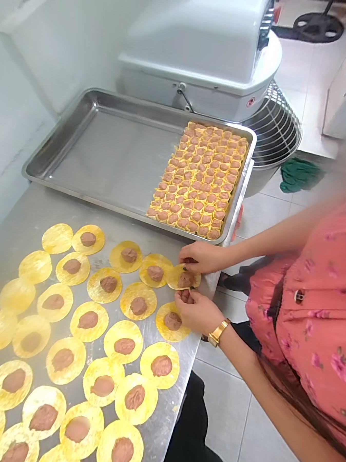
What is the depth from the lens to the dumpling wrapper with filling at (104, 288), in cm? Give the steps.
Opposite edges: (104, 267), (104, 304)
Physical size parallel to the image plane ≈ 8.7 cm
Apparent size = 304 - 267 = 37 px
Focal length ≈ 190 px
Depth = focal length * physical size / apparent size = 190 * 8.7 / 37 = 44.7 cm
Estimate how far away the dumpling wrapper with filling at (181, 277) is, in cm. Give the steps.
Opposite edges: (166, 277), (201, 277)
Physical size parallel to the image plane ≈ 8.1 cm
Apparent size = 201 - 166 = 35 px
Depth = focal length * physical size / apparent size = 190 * 8.1 / 35 = 44.0 cm
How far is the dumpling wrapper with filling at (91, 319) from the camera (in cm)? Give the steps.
Opposite edges: (88, 301), (88, 342)
Physical size parallel to the image plane ≈ 9.2 cm
Apparent size = 342 - 301 = 41 px
Depth = focal length * physical size / apparent size = 190 * 9.2 / 41 = 42.6 cm
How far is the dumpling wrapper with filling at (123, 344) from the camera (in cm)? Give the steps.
Opposite edges: (123, 320), (123, 364)
Physical size parallel to the image plane ≈ 9.6 cm
Apparent size = 364 - 320 = 44 px
Depth = focal length * physical size / apparent size = 190 * 9.6 / 44 = 41.5 cm
